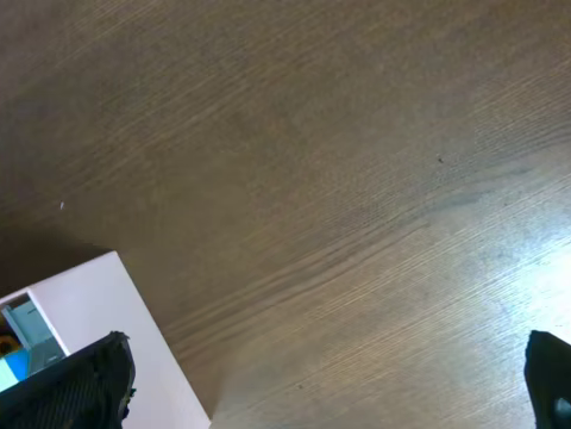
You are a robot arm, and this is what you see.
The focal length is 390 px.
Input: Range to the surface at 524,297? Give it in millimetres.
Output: About 325 millimetres.
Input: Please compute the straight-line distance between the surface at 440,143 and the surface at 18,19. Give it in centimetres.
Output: Roughly 36.7 centimetres.
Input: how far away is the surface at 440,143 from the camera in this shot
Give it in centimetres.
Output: 31.5 centimetres or so.
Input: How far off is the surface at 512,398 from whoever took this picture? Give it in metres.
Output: Roughly 0.338 metres.
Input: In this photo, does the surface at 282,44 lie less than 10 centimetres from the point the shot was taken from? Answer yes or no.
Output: No.
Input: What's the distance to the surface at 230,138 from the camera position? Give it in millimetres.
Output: Its depth is about 333 millimetres.
